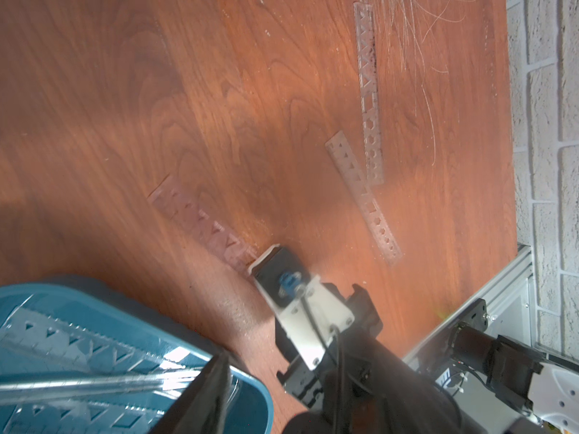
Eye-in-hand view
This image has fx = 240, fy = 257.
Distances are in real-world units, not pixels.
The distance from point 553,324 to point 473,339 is 35.8 cm.
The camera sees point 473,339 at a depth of 40.6 cm.
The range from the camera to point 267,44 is 26.3 cm.
